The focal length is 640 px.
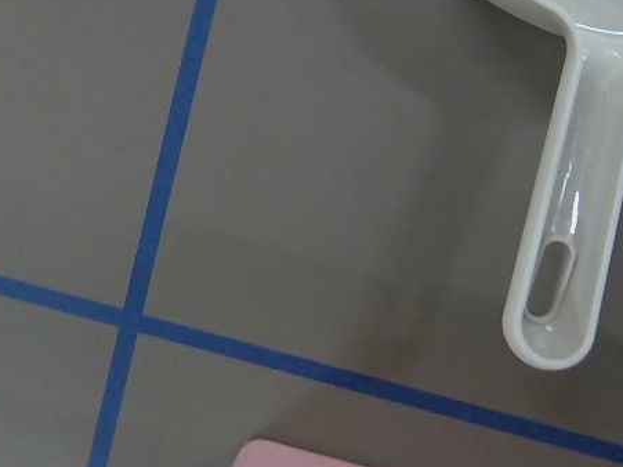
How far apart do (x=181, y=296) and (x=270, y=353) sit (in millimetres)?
54

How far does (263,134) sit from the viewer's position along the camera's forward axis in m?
0.32

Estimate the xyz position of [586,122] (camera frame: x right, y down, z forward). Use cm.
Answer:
(10.8, -4.4, 25.1)

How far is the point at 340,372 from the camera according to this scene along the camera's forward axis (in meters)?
0.33

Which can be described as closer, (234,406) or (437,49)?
(437,49)

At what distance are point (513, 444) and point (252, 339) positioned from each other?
14.7 cm

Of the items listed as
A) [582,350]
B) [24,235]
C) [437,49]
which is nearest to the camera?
[582,350]

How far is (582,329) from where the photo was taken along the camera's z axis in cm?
22.9

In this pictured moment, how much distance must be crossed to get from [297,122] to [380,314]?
106mm

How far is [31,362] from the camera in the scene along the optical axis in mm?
338

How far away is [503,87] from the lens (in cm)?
30.9

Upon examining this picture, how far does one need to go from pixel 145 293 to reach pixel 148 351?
0.101 ft

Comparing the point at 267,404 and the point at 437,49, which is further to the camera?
the point at 267,404

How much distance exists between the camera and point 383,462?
1.116ft

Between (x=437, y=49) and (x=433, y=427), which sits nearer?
(x=437, y=49)

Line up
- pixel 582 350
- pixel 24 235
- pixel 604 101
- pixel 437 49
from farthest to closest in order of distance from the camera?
pixel 24 235 > pixel 437 49 > pixel 604 101 > pixel 582 350

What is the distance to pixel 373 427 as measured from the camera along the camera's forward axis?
1.107ft

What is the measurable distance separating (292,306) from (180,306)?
5.7 centimetres

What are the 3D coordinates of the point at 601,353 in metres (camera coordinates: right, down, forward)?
(0.148, 0.061, 0.329)

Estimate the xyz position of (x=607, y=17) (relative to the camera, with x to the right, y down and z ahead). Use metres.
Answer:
(0.140, -0.102, 0.301)

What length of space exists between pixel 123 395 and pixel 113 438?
24 mm

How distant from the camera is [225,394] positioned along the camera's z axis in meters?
0.34

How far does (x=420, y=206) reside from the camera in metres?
0.32
